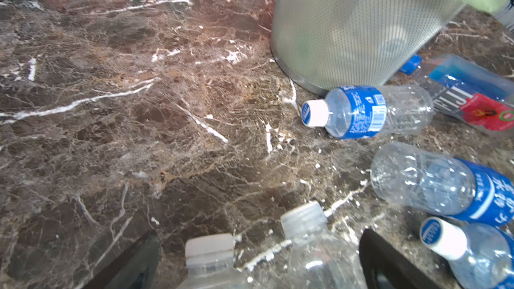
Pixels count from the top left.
Horizontal move in the image needed to bring the white-capped blue-labelled bottle at (358, 111) to the Pocari bottle at (441, 184): right.
The answer for where the white-capped blue-labelled bottle at (358, 111) is vertically in the image relative to the Pocari bottle at (441, 184) is up.
